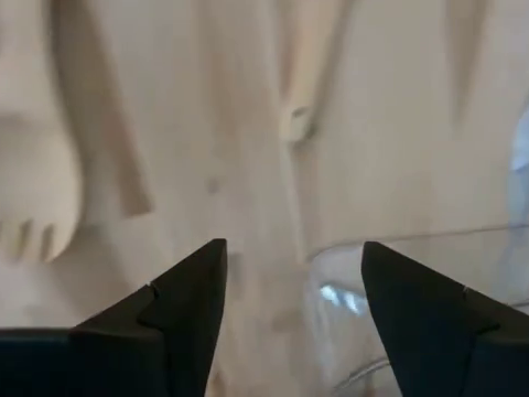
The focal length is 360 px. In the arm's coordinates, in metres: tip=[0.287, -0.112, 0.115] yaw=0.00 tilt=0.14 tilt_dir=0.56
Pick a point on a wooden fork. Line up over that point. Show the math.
Wooden fork: at (19, 193)
Going straight down, the gripper lands at: (259, 182)
Offset right in the image: about -0.137 m
Offset up in the image: about -0.001 m
Image right, in the arm's axes = (cos(yaw), sin(yaw)) = (cos(0.00), sin(0.00)) = (1.000, 0.000)
Image up, in the arm's axes = (-sin(yaw), cos(yaw)) = (0.000, 1.000)
Move = offset right * image right + offset up * image up = -0.137 * (1.000, 0.000) + (-0.001) * (0.000, 1.000) = (-0.137, -0.001) m
New position = tip + move = (0.287, -0.112) + (-0.137, -0.001) = (0.150, -0.113) m
Length of the move = sqrt((-0.137)^2 + (-0.001)^2) = 0.137 m
Lined up before the move (within 0.02 m)? 0.137 >= 0.02, so no
